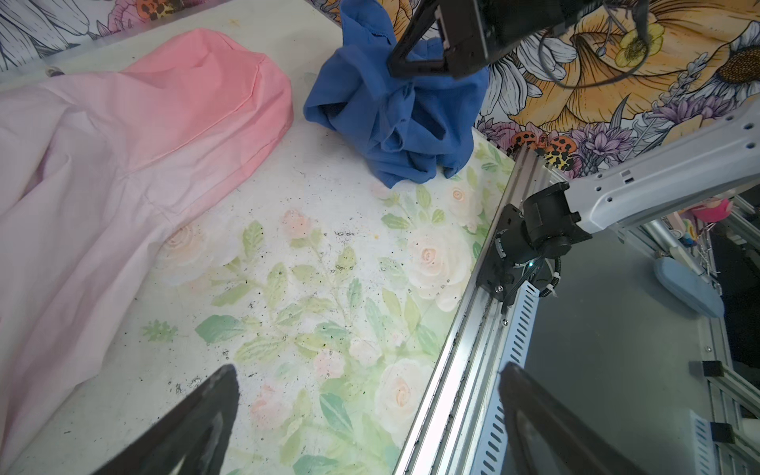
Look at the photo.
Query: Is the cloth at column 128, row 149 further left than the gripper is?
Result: yes
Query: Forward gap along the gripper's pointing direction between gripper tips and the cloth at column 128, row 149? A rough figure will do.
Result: 0.28 m
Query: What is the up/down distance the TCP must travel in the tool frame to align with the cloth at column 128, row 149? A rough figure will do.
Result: 0.02 m up
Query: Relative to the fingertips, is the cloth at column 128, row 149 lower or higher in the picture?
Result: higher
